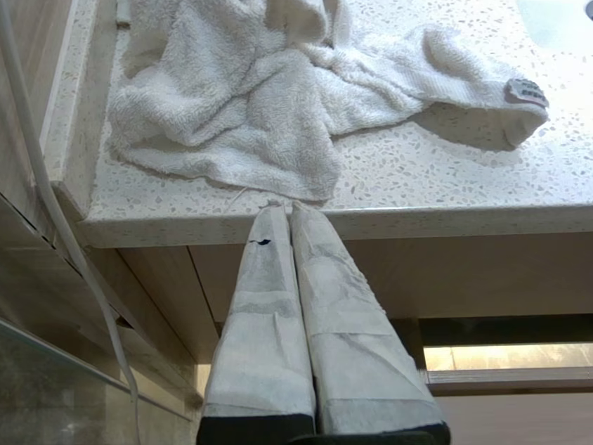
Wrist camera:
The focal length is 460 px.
Distance, point (48, 290) to point (322, 84) (centimeters)? Digits only. 22.3
Distance, point (310, 160) to point (532, 70) (centimeters)? Digits only. 18.3
Distance, point (168, 154) to point (155, 350) (centimeters)? Digits only. 30.4
Distance from camera: which is greater, point (436, 87) or point (155, 350)? point (155, 350)
Could you estimate how far point (310, 160) is from the camera (centimeters)? Digits only. 26.8
